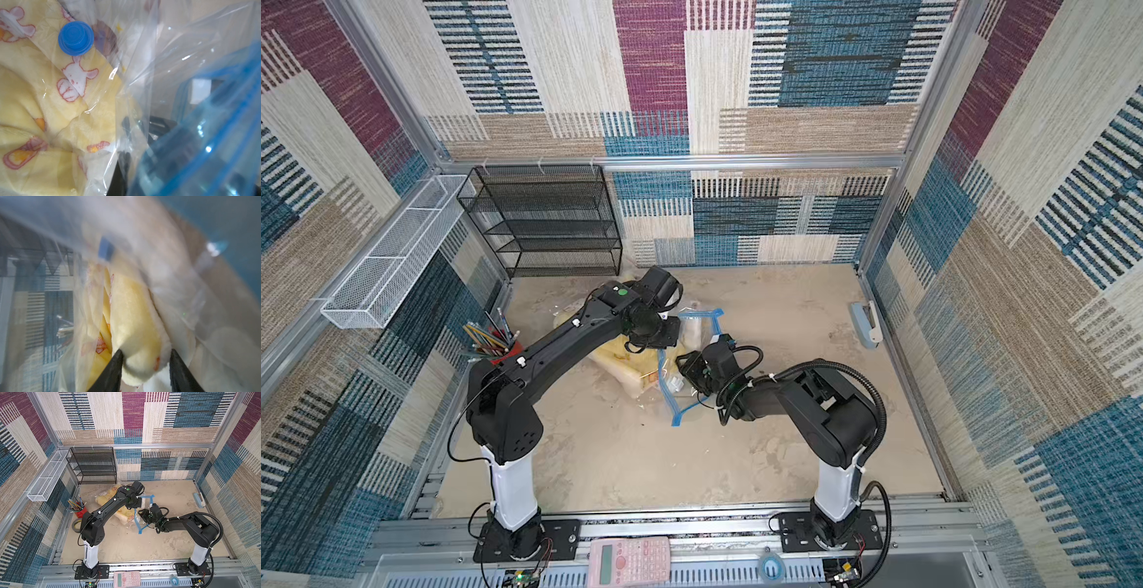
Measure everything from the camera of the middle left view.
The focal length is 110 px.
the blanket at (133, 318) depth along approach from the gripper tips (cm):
1
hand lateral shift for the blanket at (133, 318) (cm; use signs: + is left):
1
